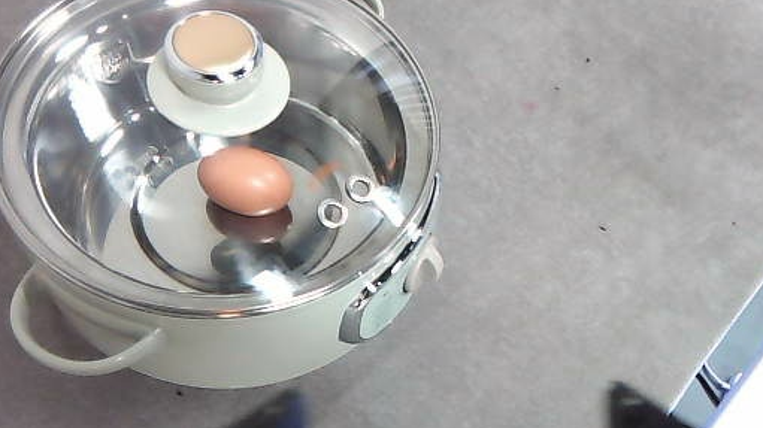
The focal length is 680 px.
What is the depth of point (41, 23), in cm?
38.4
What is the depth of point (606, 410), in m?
0.494
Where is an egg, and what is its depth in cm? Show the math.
Position in the image: (239, 176)
Edge pixels: (199, 181), (291, 181)
Span in pixels = 291 - 199 = 92 px
Real span ~ 5.6 cm
Depth = focal length * real span / span in pixels = 680 * 5.6 / 92 = 41.4 cm
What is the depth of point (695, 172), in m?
0.609
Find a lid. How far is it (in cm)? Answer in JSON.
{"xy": [172, 61], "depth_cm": 32.9}
